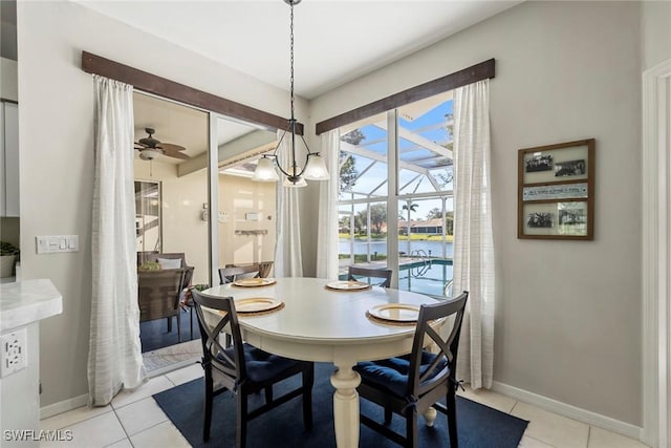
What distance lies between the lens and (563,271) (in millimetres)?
2062

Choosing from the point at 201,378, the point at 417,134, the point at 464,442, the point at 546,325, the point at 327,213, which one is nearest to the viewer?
the point at 464,442

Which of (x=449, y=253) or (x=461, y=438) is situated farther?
(x=449, y=253)

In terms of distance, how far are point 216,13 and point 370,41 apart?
1.30 m

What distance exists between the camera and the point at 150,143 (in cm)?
271

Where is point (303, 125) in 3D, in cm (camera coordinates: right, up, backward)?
(-41, 128, -387)

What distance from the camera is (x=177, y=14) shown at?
234cm

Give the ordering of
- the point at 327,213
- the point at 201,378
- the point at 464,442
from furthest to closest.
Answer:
the point at 327,213
the point at 201,378
the point at 464,442

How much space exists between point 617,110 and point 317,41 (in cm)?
230

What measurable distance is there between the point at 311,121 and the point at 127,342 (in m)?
3.08

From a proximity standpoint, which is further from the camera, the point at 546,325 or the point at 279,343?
the point at 546,325

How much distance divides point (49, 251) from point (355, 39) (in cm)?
291

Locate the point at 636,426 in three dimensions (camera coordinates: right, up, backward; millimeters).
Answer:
(1818, -1220, -1796)

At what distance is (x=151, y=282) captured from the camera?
2.70 m

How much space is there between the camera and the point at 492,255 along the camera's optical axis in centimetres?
231

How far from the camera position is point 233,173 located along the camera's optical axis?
11.3 feet

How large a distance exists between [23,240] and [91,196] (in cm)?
48

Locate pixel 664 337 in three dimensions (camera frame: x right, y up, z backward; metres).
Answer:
(1.85, -0.64, -1.68)

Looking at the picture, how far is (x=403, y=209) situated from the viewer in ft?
10.3

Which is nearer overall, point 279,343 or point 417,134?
point 279,343

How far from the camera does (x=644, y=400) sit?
1.76 m

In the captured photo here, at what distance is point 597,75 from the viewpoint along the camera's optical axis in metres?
1.92

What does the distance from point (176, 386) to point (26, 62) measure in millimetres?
2574
